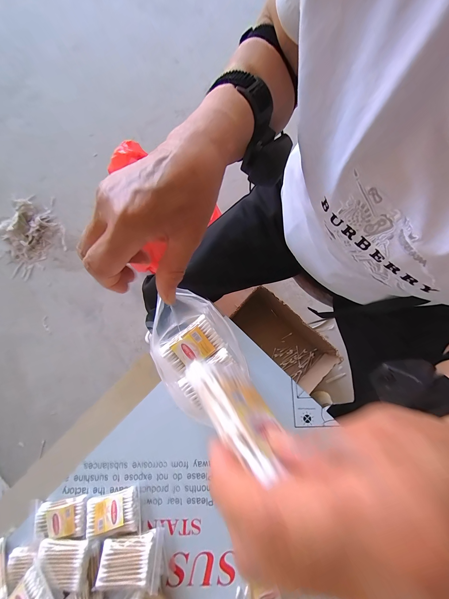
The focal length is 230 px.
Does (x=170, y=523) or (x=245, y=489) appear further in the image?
(x=170, y=523)

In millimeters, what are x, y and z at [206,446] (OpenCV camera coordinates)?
(-33, 258, 402)

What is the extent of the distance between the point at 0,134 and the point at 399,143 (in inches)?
59.87

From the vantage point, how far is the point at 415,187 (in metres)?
0.164

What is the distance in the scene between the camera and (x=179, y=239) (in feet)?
0.546

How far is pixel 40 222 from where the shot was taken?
0.961 meters

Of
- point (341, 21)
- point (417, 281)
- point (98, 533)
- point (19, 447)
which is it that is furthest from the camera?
point (19, 447)

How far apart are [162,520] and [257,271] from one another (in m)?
0.455

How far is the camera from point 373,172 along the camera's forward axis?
0.565 feet

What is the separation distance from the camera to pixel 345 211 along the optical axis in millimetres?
201

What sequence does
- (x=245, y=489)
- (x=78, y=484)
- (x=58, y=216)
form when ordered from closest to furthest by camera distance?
(x=245, y=489) < (x=78, y=484) < (x=58, y=216)

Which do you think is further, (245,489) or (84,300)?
(84,300)

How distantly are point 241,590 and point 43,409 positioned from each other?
2.803ft

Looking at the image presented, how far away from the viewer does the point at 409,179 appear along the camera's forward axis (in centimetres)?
16.4

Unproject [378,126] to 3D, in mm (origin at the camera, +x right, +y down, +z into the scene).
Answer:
(104, -116, 154)

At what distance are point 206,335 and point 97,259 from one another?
0.182 metres

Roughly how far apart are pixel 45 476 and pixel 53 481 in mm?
17

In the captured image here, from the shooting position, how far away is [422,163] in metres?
0.156

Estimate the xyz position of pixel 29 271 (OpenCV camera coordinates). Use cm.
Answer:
(-81.7, -11.8, 95.4)

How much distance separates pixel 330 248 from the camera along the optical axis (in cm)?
26.9

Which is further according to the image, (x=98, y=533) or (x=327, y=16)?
(x=98, y=533)

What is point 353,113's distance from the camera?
0.163m

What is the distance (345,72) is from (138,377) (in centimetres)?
46.0
